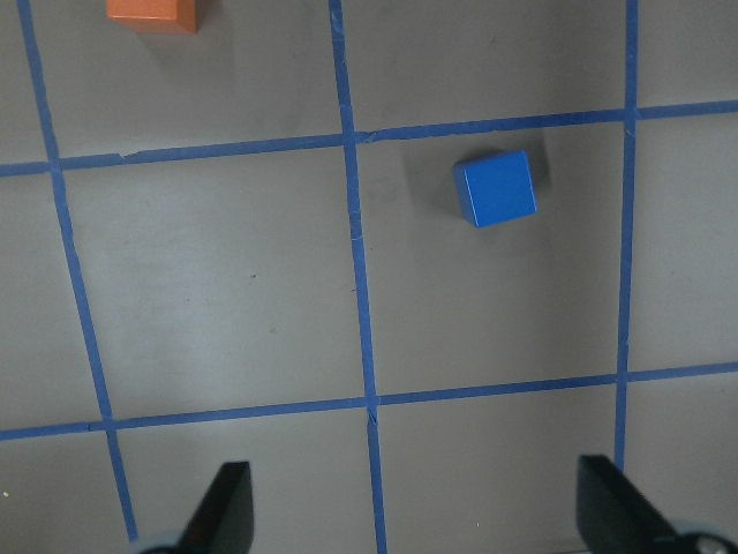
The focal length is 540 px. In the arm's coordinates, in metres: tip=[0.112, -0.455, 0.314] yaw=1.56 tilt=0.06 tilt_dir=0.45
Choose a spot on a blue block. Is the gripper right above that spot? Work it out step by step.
Blue block: pixel (492, 185)
Going straight down, the gripper lands at: (375, 282)
Error right in the image ≈ 0.089 m
Error up in the image ≈ 0.083 m
Image right, in the arm's axes = (cos(yaw), sin(yaw)) = (cos(1.56), sin(1.56)) = (0.011, 1.000)
Image up, in the arm's axes = (-sin(yaw), cos(yaw)) = (-1.000, 0.011)
Move = error right × image right + error up × image up = 0.089 × (0.011, 1.000) + 0.083 × (-1.000, 0.011) = (-0.082, 0.090) m
New position = tip + move = (0.112, -0.455) + (-0.082, 0.090) = (0.030, -0.365) m
Distance to move = √((-0.082)² + 0.090²) = 0.122 m
Lined up (within 0.02 m)? 0.122 ≥ 0.02, so no
